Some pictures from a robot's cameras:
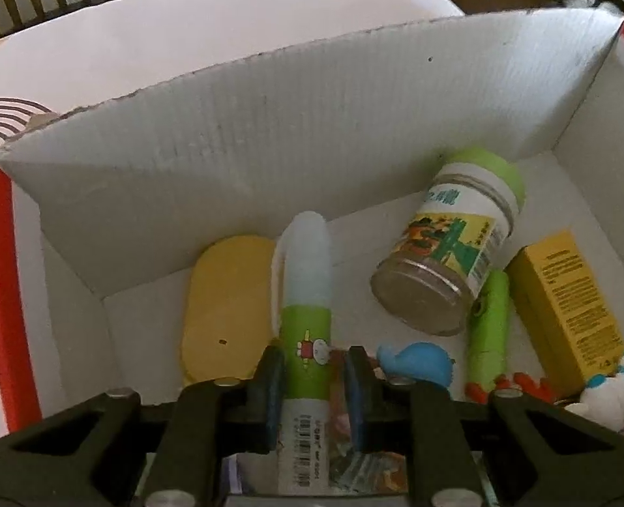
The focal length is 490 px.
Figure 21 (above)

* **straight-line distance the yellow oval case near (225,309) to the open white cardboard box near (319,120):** 86mm.
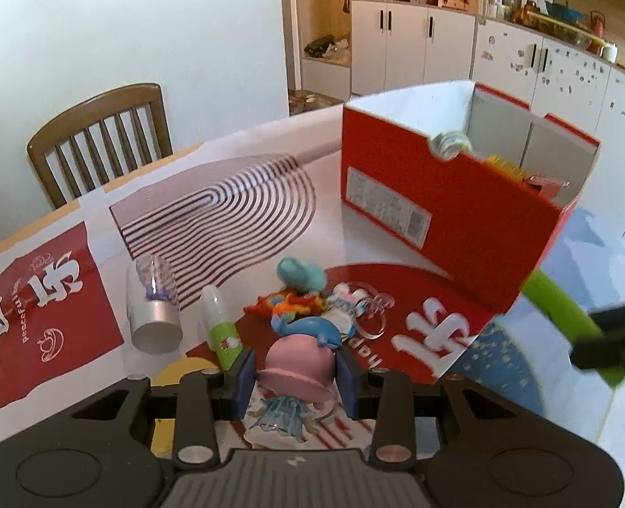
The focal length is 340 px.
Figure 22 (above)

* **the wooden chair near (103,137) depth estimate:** 875mm.
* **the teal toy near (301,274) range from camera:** 244mm.
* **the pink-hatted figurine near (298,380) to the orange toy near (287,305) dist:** 100mm.
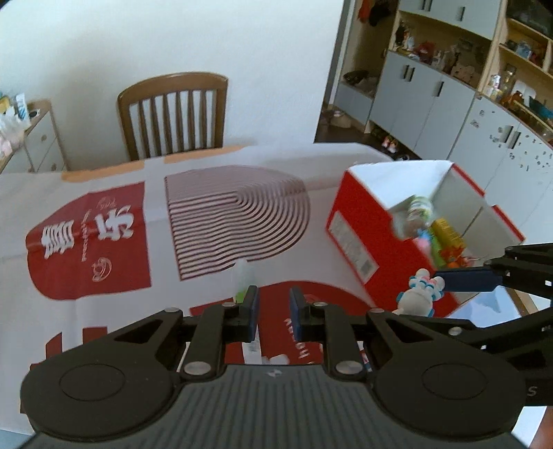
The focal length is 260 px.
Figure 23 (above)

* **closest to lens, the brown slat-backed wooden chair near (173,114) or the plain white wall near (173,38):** The plain white wall.
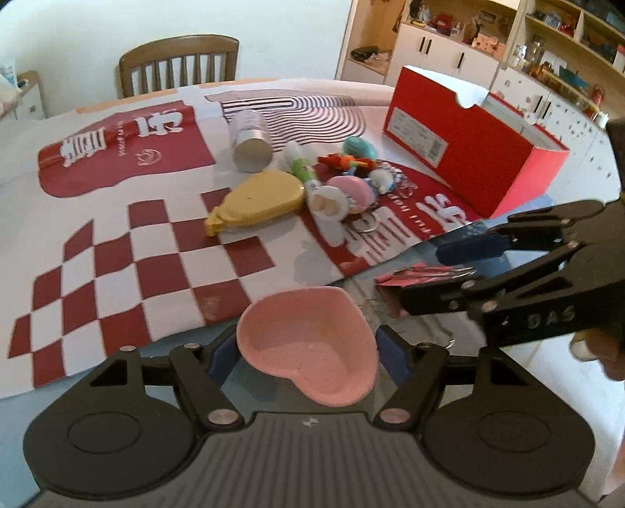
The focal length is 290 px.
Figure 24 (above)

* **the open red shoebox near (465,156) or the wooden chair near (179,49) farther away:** The wooden chair.
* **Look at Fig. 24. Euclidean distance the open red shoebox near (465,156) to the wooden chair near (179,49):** 1026mm.
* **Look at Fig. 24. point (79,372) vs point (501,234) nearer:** Point (79,372).
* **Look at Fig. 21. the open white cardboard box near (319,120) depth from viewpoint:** 182mm.
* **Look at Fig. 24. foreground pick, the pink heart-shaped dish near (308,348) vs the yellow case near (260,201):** The pink heart-shaped dish.
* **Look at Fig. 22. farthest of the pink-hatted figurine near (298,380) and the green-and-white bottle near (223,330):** The green-and-white bottle.
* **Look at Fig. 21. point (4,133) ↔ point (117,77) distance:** 83mm.
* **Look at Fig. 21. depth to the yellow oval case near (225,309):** 201mm.
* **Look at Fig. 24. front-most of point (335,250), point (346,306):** Point (346,306).
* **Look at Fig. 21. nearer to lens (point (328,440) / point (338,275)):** Point (328,440).
